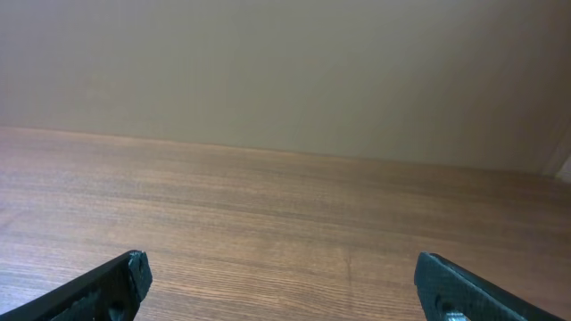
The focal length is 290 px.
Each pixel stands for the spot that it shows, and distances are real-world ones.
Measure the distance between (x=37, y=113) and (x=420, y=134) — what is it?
33.07 inches

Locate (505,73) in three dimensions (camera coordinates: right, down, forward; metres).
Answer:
(0.416, -0.161, 0.536)

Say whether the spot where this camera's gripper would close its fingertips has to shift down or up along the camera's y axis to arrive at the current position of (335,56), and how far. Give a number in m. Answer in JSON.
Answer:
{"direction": "up", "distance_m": 0.228}

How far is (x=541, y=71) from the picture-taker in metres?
0.53

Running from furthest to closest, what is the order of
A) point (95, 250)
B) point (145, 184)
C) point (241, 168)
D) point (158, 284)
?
point (241, 168), point (145, 184), point (95, 250), point (158, 284)

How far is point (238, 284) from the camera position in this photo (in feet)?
1.03

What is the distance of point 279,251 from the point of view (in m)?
0.36

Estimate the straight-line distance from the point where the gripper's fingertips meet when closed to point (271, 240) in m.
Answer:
0.29

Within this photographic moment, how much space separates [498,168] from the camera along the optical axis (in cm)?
62.5

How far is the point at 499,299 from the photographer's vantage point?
63 millimetres

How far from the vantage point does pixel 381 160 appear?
0.63m

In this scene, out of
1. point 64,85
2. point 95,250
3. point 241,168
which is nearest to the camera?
point 95,250

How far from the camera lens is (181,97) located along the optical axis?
1.976ft

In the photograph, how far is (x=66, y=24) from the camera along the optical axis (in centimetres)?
54.9

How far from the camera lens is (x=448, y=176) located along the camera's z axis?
581 millimetres

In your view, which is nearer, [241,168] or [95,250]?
[95,250]

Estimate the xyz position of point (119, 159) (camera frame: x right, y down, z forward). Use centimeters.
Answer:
(-31.6, 0.0, 55.6)

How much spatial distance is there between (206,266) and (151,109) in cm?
41.6

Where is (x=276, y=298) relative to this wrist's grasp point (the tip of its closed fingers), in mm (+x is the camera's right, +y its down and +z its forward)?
(-7, 110, 206)

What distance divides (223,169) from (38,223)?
0.903 ft

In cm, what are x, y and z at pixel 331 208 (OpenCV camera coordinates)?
(7.6, 7.7, 45.4)

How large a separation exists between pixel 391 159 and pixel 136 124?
1.856 ft

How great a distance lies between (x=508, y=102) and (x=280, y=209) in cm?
49.7

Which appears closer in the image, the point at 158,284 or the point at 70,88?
the point at 158,284

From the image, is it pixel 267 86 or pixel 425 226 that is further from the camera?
pixel 267 86

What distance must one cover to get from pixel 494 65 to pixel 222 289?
0.60 metres

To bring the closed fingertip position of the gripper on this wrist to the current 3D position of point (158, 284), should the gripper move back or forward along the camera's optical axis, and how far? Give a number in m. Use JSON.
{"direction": "forward", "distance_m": 0.210}
